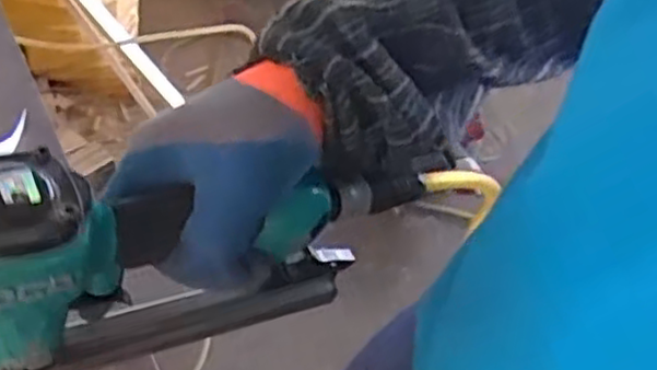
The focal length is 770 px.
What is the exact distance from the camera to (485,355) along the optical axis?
0.339 metres

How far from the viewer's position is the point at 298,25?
395 mm

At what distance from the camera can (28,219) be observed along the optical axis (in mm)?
294

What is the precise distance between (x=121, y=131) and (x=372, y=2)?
5.258ft

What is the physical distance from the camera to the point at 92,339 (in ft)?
1.318

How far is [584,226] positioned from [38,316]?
0.730 feet

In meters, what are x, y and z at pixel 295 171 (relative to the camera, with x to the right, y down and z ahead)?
(-0.017, -0.006, 0.375)

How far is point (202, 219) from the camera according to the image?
35.8 cm

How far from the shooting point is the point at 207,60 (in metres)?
2.123

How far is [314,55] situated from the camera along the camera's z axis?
14.86 inches

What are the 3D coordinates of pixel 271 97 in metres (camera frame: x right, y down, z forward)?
(-0.029, -0.042, 0.381)

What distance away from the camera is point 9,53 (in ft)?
2.860

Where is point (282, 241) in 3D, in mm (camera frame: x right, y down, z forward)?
(-25, 29, 401)

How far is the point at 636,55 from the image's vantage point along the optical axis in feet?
0.987

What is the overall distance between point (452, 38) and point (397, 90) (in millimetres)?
44
